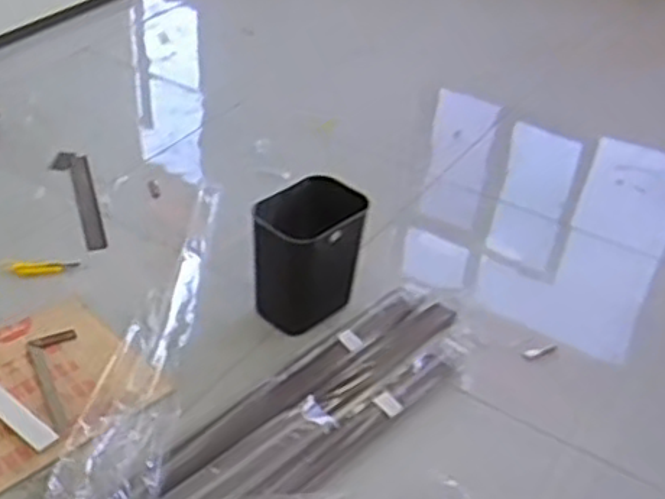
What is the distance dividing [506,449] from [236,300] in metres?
0.85

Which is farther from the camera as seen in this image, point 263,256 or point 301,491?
point 263,256

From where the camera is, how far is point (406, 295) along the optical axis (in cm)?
238.2

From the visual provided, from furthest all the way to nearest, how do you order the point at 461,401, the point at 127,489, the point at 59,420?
1. the point at 461,401
2. the point at 59,420
3. the point at 127,489

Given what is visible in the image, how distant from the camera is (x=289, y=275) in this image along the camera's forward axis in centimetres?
216.8

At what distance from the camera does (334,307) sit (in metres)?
2.29

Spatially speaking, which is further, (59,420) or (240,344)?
(240,344)

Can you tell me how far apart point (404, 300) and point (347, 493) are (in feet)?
2.29

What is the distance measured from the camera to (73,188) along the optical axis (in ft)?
9.09

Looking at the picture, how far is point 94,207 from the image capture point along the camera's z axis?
2686 millimetres

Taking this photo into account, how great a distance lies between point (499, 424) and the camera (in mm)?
2109

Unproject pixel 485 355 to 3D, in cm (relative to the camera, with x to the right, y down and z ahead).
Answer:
(39.2, 27.8, 228.3)

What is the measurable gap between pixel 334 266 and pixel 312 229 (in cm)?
12.0

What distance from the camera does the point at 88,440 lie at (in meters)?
1.80

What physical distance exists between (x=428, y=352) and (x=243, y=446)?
62.9cm

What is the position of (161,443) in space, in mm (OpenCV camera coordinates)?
(-362, 413, 1749)

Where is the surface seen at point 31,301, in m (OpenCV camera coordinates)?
(-0.854, 0.149, 2.300)

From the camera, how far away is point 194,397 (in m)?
2.03

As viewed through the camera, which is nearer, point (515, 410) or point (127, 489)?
point (127, 489)

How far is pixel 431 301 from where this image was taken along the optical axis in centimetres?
237.7

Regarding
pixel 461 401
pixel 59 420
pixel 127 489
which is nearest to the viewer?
pixel 127 489

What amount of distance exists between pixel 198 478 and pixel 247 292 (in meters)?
0.81

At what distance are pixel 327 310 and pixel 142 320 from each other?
0.50 meters
